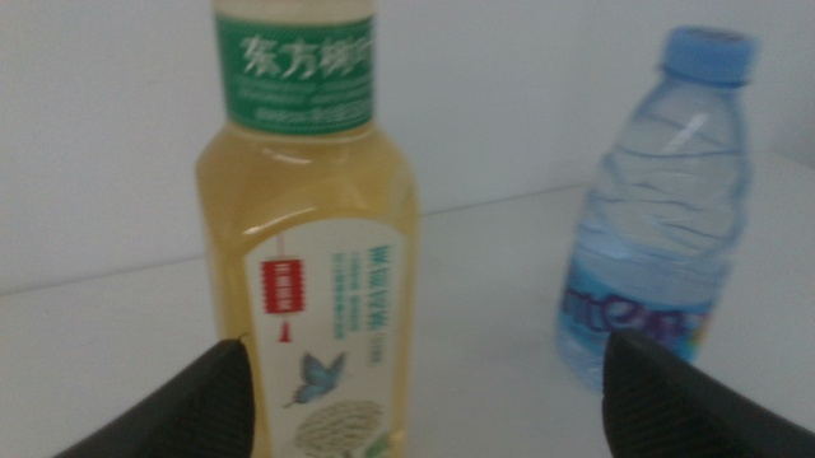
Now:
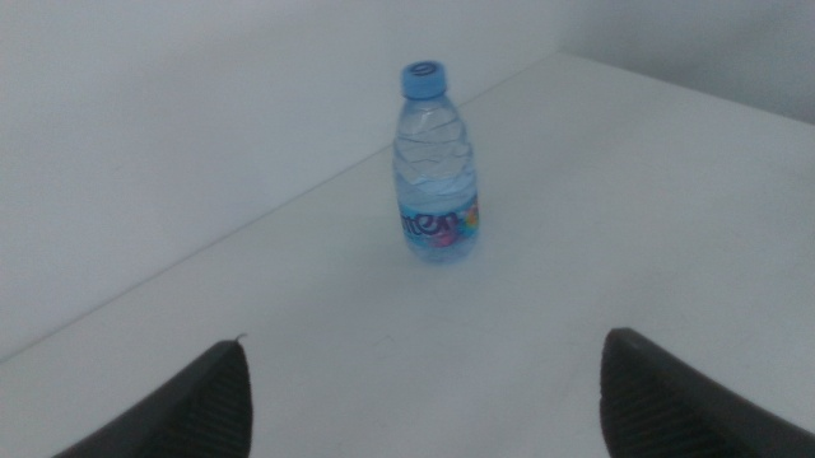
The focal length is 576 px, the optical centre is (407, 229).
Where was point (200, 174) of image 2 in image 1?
hidden
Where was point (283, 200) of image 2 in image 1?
hidden
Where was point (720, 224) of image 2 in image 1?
out of view
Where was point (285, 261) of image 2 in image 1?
hidden
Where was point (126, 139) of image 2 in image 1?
[171, 33]
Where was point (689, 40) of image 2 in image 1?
out of view
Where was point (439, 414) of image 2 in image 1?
out of view
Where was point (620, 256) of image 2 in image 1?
out of view
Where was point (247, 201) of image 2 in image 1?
hidden
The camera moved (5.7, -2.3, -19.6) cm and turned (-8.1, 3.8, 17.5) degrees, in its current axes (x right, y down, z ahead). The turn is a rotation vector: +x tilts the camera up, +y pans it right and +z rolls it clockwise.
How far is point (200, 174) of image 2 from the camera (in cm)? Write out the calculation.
Same point in image 1: hidden, so can't triangulate
Depth by eye ≈ 52.0 cm
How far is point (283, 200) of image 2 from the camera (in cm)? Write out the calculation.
Same point in image 1: hidden, so can't triangulate
Depth by eye ≈ 58.9 cm
